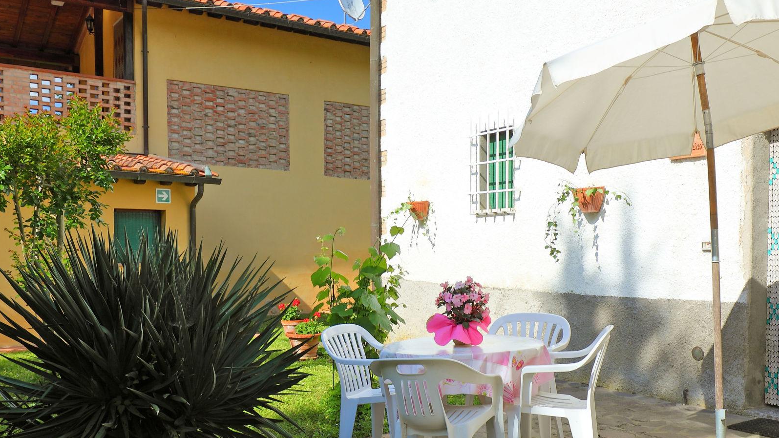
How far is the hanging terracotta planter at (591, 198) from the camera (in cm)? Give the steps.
Edges: (572, 191), (607, 191)
Physical span ~ 34.8 cm
Span in the image = 607 - 572 = 35 px
Focal length ~ 740 px
Distance from the camera = focal length * physical span / span in the image = 740 * 34.8 / 35 = 735.8 cm
